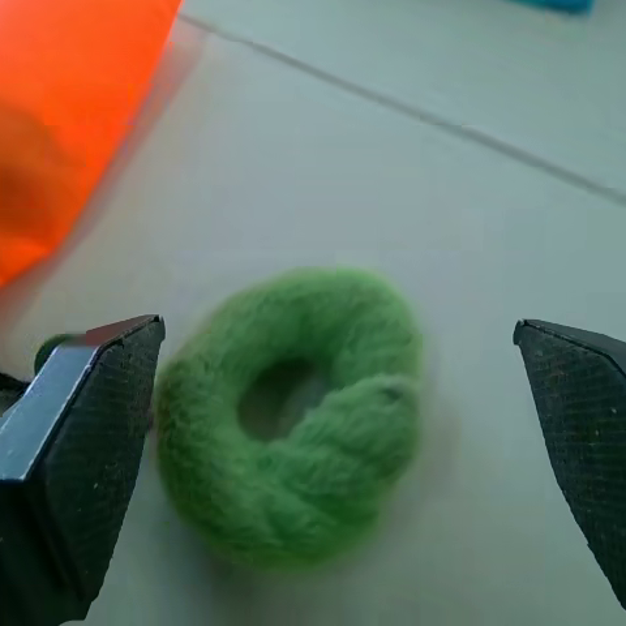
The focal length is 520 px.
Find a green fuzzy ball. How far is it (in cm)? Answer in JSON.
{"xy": [282, 502], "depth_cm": 9.6}
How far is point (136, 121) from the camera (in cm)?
18.7
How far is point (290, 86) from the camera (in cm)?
21.1
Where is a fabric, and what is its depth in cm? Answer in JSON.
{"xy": [9, 98], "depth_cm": 13.8}
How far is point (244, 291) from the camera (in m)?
0.132
